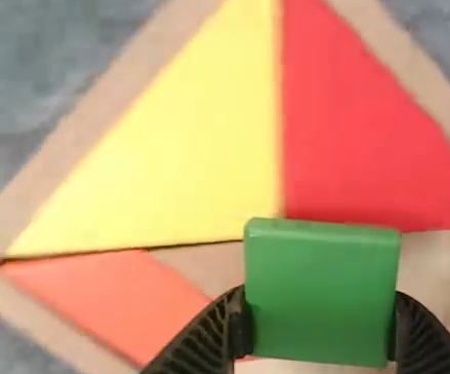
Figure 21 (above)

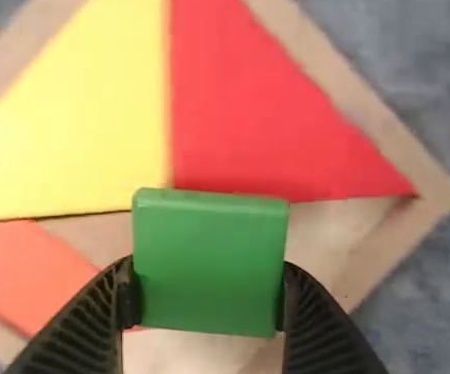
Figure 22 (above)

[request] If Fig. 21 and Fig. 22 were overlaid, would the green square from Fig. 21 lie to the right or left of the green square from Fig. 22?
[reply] right
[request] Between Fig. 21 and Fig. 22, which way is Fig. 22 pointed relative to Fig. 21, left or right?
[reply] right
